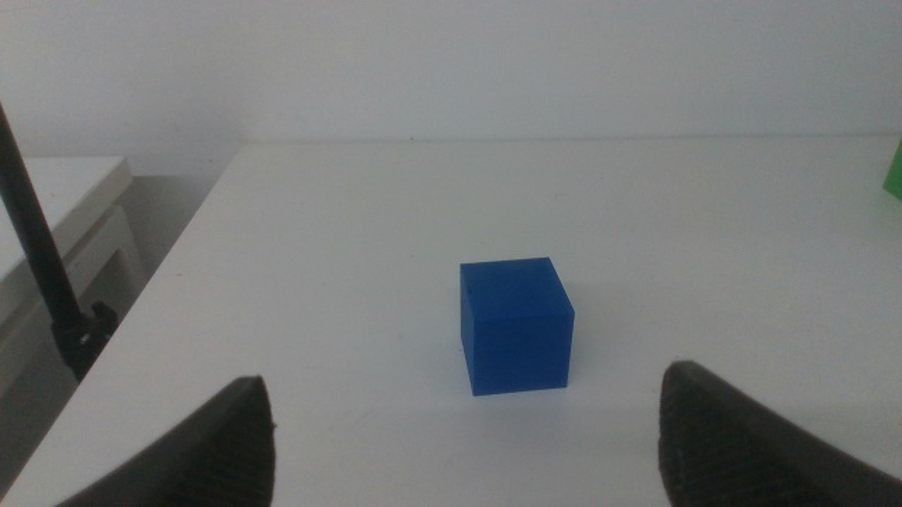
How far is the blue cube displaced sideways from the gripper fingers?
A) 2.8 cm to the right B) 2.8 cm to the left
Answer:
A) 2.8 cm to the right
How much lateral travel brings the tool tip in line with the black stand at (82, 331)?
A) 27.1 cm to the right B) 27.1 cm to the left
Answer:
B) 27.1 cm to the left
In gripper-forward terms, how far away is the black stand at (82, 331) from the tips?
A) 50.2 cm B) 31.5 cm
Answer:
B) 31.5 cm
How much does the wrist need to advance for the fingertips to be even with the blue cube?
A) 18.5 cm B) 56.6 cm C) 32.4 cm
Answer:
A) 18.5 cm
